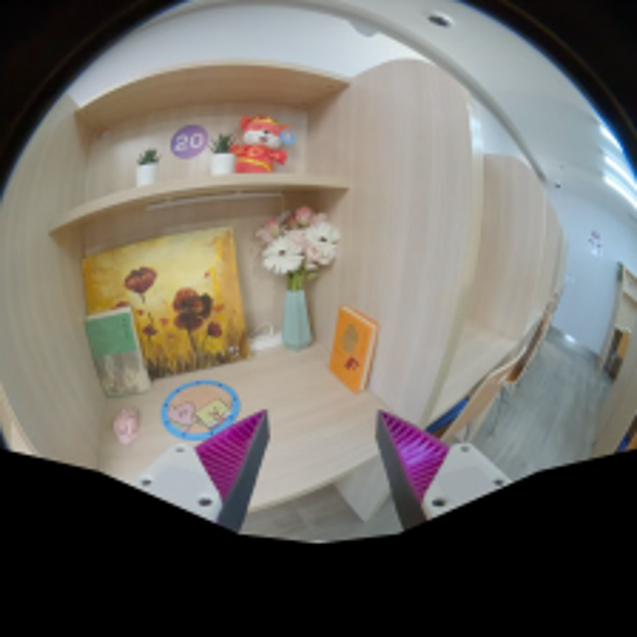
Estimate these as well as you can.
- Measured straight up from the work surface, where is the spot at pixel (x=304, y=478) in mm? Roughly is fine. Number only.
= 0
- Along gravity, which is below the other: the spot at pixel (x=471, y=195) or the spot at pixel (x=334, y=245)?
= spot at pixel (x=334, y=245)
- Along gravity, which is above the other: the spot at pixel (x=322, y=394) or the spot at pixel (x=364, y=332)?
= spot at pixel (x=364, y=332)
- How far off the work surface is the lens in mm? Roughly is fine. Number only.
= 442
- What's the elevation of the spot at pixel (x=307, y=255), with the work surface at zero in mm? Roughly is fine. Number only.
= 319
